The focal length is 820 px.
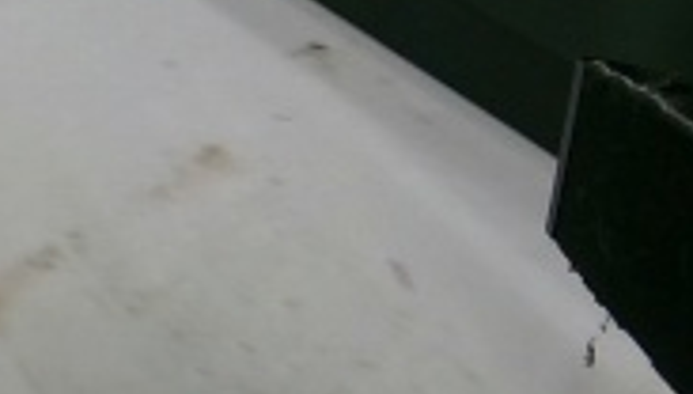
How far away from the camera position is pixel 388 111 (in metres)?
0.230

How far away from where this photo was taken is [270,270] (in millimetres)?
195

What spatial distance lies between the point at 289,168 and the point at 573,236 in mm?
111

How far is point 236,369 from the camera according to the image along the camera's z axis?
178 millimetres

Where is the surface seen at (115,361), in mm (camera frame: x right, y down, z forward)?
(-51, 37, 177)

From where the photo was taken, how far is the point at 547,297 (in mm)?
197

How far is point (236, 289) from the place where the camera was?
0.191m

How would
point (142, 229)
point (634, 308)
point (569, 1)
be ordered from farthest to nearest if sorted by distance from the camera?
point (569, 1) → point (142, 229) → point (634, 308)

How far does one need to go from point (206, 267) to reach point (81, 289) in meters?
0.030

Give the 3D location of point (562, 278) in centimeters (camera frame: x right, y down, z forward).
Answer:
(4.7, 1.8, 20.0)

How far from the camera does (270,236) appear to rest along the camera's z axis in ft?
0.660

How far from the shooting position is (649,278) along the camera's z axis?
0.329 feet

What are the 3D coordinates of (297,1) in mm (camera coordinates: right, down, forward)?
(-16, -61, 258)

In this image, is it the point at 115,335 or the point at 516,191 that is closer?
the point at 115,335

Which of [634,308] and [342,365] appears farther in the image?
[342,365]

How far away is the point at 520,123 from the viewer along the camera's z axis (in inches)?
8.85

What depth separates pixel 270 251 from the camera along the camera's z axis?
0.198m

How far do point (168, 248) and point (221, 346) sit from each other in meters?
0.030

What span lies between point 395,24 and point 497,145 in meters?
0.046

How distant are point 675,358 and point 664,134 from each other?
24 mm

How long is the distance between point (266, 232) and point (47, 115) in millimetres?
75

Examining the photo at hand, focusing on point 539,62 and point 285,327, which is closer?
point 285,327

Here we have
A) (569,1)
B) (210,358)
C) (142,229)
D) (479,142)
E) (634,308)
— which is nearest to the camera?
(634,308)
